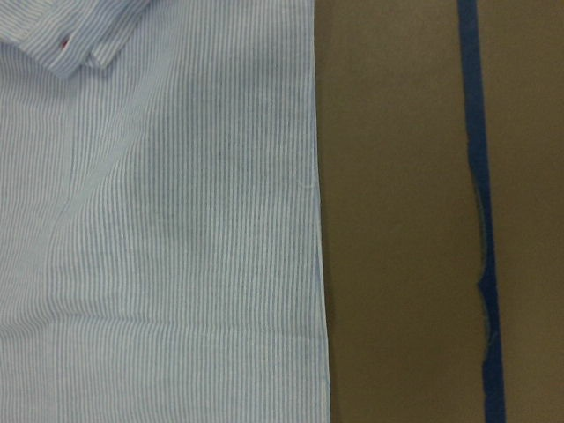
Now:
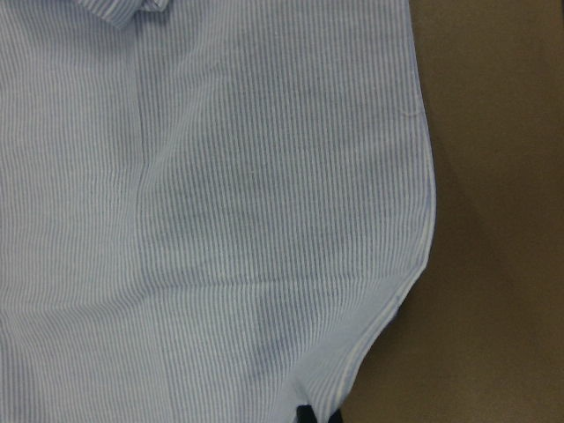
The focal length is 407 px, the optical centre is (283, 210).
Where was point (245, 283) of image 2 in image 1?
[142, 321]
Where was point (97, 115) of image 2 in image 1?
[35, 151]
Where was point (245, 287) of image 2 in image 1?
[141, 325]
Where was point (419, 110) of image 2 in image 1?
[314, 184]
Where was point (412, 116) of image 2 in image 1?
[308, 189]
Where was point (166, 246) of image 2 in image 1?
[74, 278]
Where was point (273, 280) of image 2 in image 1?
[168, 322]
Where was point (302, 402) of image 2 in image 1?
out of view
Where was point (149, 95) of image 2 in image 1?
[83, 139]
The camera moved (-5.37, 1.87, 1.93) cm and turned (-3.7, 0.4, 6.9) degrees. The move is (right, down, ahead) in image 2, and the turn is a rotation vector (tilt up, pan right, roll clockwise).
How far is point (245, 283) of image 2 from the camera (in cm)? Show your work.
Same point in image 1: (142, 321)
Lens distortion: small
Without the rotation = (142, 321) rotated by (3.7, -0.4, -6.9) degrees = (154, 309)
Parallax in x = 154 − 245 = -91 px
Pixels from centre = 154 − 283 = -129 px
Depth = (focal length × move right − pixels from centre × move ahead) ÷ parallax = (407 × (-5.37) − (-129) × 1.93) ÷ (-91) = (-2185.59 − (-248.97)) ÷ (-91) = -1936.62 ÷ (-91) = 21.3 cm
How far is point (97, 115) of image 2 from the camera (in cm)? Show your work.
Same point in image 1: (35, 151)
Lens distortion: small
Without the rotation = (35, 151) rotated by (3.7, -0.4, -6.9) degrees = (22, 155)
Parallax in x = 22 − 97 = -75 px
Pixels from centre = 22 − 283 = -261 px
Depth = (focal length × move right − pixels from centre × move ahead) ÷ parallax = (407 × (-5.37) − (-261) × 1.93) ÷ (-75) = (-2185.59 − (-503.73)) ÷ (-75) = -1681.86 ÷ (-75) = 22.4 cm
